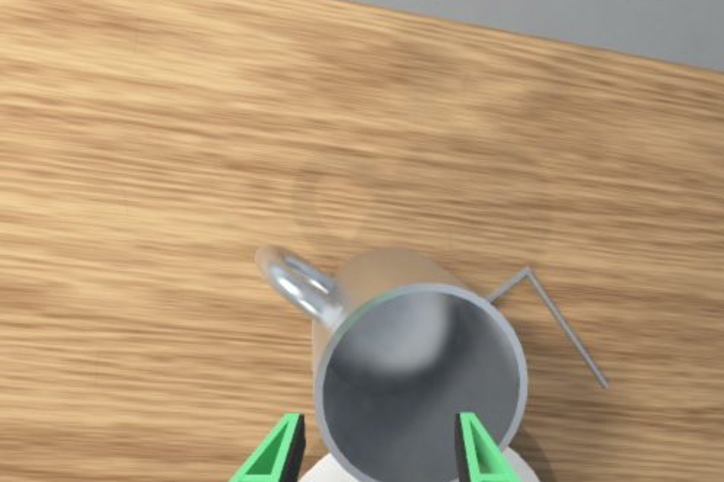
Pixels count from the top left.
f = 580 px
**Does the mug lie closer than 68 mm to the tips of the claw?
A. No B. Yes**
A

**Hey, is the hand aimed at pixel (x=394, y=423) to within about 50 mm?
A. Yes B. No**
B

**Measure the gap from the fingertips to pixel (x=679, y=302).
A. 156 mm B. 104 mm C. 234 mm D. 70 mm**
C

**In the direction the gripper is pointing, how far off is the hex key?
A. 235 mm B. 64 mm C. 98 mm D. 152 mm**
D

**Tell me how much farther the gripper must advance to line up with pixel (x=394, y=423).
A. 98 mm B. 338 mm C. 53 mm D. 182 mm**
A

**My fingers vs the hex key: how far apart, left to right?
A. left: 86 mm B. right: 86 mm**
B

